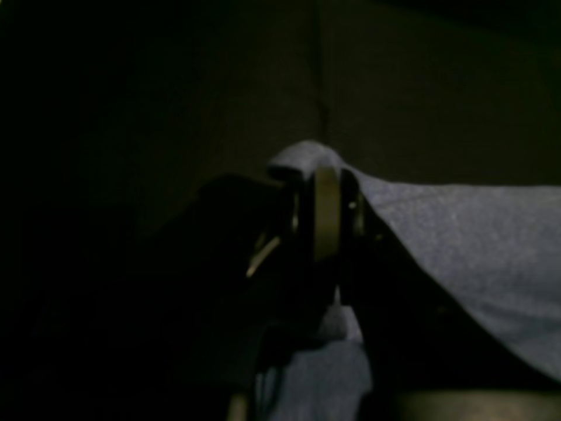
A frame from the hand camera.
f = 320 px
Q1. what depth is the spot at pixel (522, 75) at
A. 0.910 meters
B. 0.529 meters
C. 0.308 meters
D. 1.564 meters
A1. C

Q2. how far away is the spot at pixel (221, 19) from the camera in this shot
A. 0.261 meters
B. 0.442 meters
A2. A

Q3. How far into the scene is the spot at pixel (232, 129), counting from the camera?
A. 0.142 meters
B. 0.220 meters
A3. B

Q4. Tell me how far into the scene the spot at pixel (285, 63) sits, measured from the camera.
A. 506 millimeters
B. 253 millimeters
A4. B

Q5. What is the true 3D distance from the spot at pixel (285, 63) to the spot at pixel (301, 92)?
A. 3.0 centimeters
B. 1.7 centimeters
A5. A

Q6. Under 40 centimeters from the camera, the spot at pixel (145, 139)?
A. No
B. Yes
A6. B

